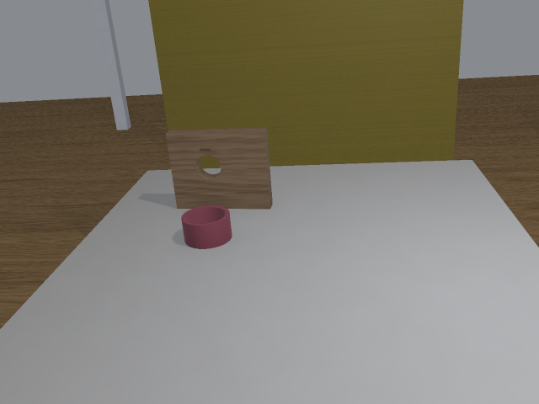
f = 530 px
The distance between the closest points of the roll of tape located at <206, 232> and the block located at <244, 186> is 9.2cm.
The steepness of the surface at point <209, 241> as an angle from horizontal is 90 degrees.
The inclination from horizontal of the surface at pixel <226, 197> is 90 degrees.
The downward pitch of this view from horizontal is 23 degrees.
